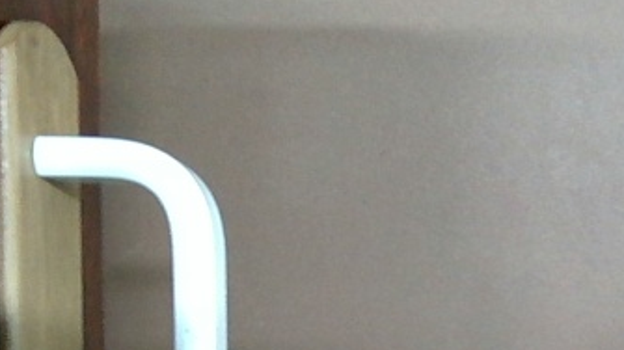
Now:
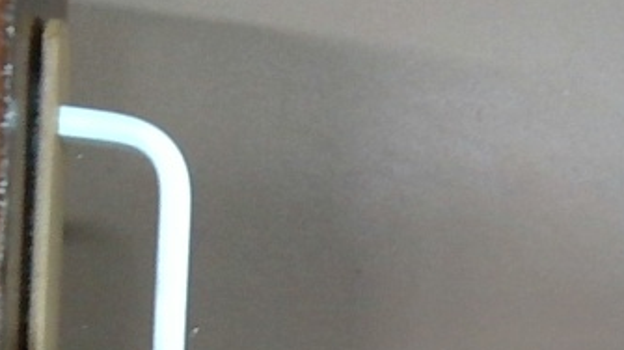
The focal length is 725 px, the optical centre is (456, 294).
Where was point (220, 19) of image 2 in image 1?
[469, 24]
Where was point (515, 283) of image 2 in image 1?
out of view
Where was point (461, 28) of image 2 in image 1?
out of view
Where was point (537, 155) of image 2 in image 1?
out of view
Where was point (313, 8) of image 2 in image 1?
out of view
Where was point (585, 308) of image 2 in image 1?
out of view
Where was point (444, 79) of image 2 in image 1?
out of view
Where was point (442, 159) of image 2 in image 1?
out of view
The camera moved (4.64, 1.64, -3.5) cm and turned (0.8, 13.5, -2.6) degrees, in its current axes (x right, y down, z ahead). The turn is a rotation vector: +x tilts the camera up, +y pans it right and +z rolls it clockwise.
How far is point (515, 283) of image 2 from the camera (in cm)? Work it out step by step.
Match in image 1: out of view, so can't triangulate
Estimated depth ≈ 35.6 cm
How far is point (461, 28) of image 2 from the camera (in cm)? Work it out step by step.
Match in image 1: out of view, so can't triangulate
Estimated depth ≈ 34.4 cm
